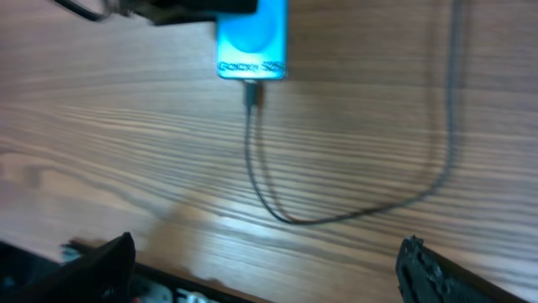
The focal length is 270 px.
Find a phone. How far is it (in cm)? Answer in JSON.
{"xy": [253, 33], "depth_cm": 26.7}
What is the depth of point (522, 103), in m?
0.21
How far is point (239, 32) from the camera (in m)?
0.27
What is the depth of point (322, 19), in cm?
25.5
